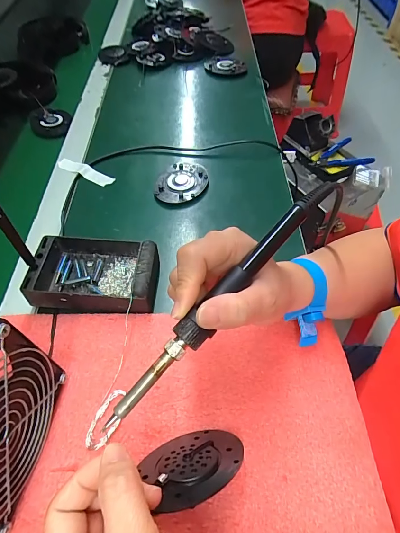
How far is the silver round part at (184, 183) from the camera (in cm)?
45.2
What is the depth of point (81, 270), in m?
0.33
